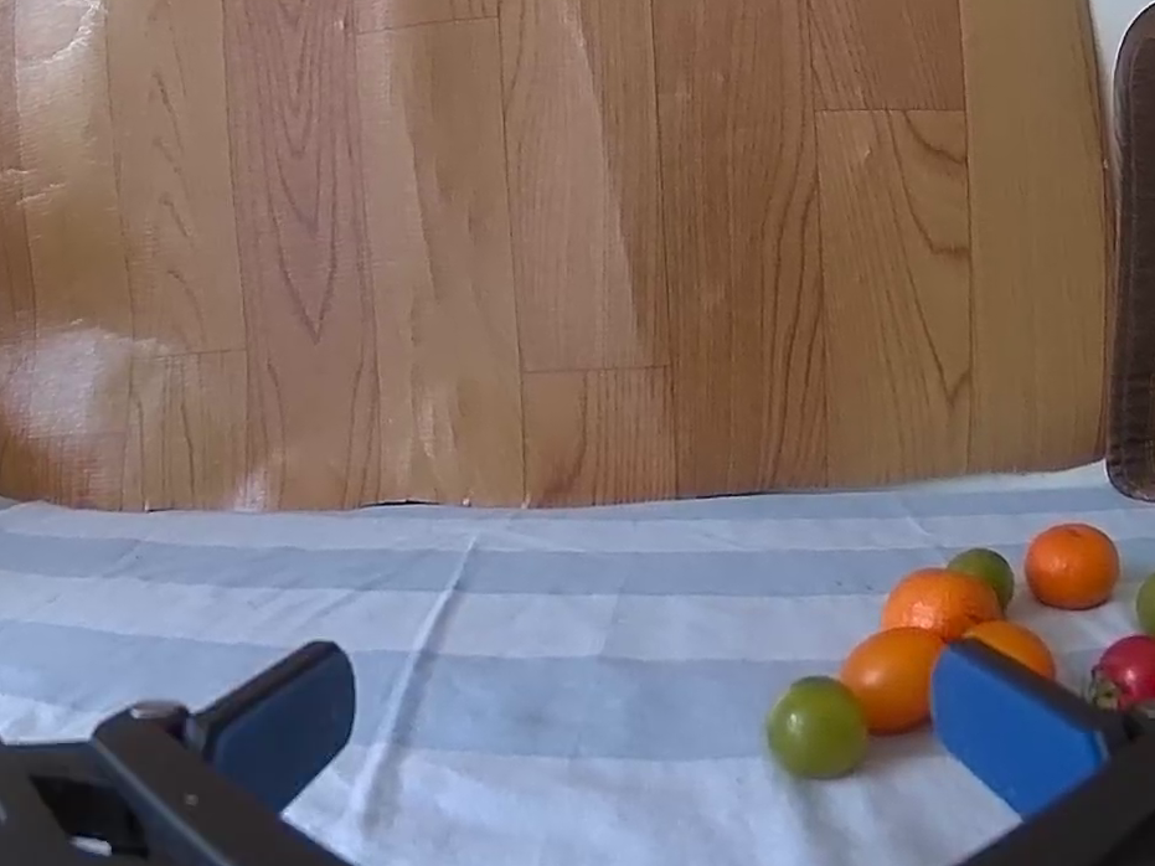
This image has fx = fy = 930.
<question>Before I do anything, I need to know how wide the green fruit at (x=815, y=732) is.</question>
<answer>approximately 2.6 centimeters</answer>
